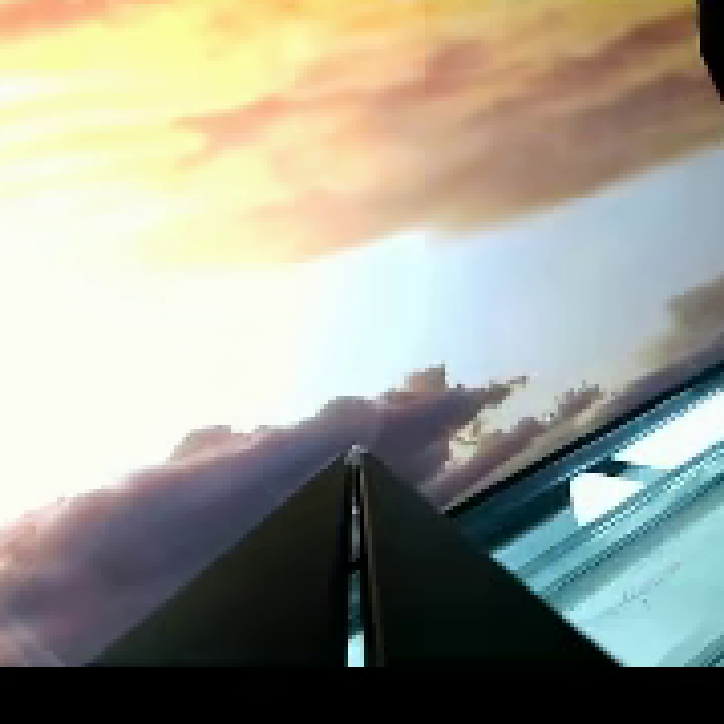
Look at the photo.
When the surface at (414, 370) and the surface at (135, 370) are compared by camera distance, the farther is the surface at (414, 370).
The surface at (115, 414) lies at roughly 0.32 m from the camera.
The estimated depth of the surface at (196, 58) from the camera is 0.33 m.
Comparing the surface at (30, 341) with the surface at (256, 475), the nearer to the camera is the surface at (30, 341).
